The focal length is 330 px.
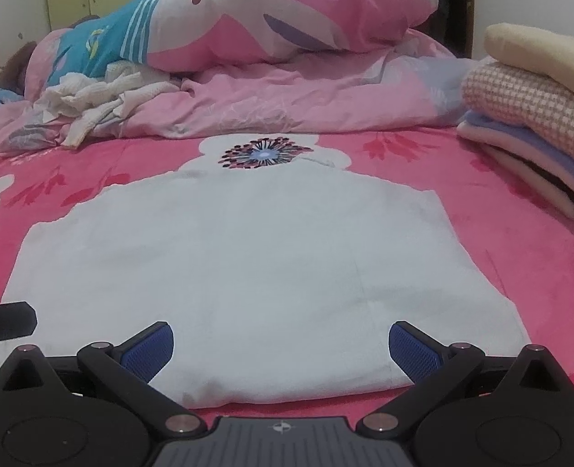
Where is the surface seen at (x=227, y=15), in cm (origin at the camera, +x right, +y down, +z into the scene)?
(-12.0, -45.1, 59.1)

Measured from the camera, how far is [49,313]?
0.721ft

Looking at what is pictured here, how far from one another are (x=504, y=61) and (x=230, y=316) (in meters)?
0.480

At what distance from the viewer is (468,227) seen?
0.318 meters

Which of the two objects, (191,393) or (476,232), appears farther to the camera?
(476,232)

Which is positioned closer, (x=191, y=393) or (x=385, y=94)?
(x=191, y=393)

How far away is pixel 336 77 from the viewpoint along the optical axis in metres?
0.636

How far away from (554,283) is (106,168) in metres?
0.634

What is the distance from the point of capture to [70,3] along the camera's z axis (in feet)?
4.768

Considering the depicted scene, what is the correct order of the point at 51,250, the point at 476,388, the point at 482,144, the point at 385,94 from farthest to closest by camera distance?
the point at 385,94, the point at 482,144, the point at 51,250, the point at 476,388

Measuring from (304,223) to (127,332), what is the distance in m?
0.166

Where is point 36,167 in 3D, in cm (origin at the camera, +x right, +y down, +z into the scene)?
(-52.6, -14.4, 56.1)

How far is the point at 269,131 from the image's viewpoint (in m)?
0.558

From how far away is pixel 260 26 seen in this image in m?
0.605

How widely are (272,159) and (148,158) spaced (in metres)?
0.210

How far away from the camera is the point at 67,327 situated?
20.8 centimetres

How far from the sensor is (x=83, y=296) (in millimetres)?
236

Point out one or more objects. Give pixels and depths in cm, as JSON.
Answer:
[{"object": "pink flowered bedsheet", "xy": [534, 260], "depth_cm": 26.7}, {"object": "rumpled pink duvet", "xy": [308, 100], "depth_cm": 57.4}]
